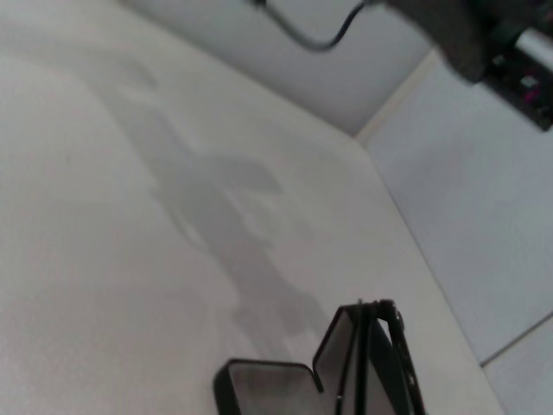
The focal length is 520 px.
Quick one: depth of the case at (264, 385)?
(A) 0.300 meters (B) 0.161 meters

A

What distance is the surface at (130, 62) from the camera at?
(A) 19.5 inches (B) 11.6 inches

A

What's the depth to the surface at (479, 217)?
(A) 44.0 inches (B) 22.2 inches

B

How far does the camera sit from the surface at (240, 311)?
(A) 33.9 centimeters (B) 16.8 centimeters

A

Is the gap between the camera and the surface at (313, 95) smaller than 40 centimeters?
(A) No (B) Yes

A

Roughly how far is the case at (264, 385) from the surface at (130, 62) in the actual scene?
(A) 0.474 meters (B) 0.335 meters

B

